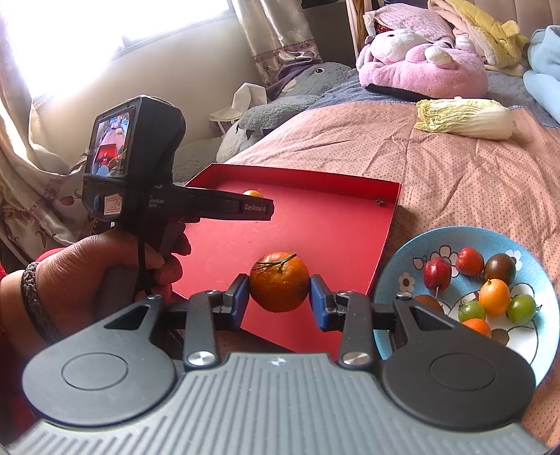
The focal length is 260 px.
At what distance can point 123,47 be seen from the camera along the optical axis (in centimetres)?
90.7

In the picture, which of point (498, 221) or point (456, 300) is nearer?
point (456, 300)

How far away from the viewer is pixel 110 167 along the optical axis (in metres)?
0.14

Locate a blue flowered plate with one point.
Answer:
(546, 280)

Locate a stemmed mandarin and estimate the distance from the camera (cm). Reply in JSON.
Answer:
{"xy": [279, 282], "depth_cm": 12.5}

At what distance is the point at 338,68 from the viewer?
4.029 ft

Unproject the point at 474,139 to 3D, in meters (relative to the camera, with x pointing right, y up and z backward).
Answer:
(0.363, 0.149, -0.370)

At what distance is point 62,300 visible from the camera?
130mm

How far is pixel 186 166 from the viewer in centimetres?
109.3

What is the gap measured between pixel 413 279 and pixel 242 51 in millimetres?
1618

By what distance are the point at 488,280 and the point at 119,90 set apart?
4.546 feet

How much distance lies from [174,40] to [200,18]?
0.25 m

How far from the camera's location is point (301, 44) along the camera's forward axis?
4.292ft

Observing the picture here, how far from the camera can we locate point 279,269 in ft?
0.42

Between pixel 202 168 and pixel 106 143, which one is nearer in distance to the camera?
pixel 106 143

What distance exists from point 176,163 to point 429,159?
1.02 metres

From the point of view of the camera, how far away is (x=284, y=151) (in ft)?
1.60

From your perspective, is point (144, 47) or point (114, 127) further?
point (144, 47)

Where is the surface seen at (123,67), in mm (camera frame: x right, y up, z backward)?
(-738, 724, -920)
